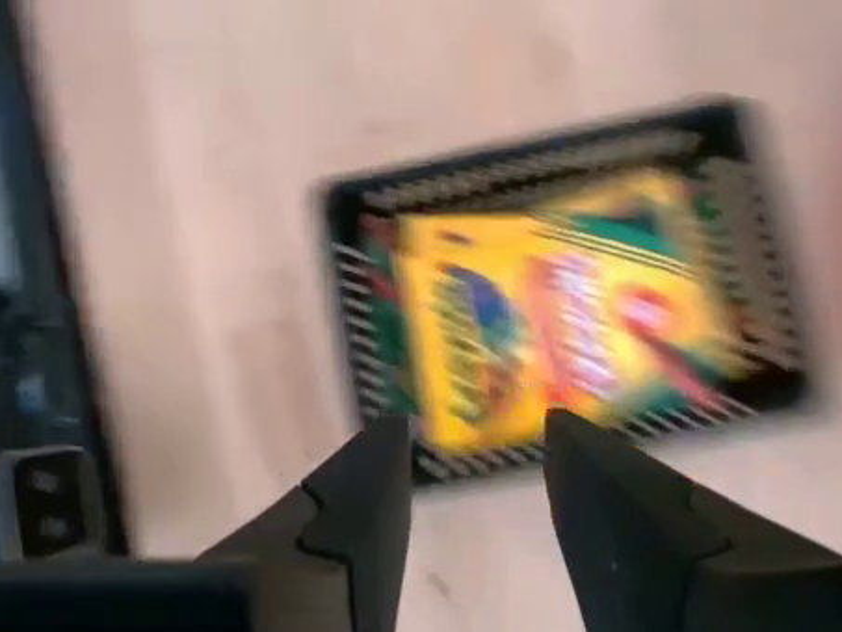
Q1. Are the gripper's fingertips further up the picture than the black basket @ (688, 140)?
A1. no

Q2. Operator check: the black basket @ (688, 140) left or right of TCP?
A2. right

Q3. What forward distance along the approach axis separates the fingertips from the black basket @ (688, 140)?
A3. roughly 130 mm

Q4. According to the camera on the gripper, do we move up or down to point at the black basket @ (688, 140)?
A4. up

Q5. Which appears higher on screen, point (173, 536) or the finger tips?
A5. the finger tips

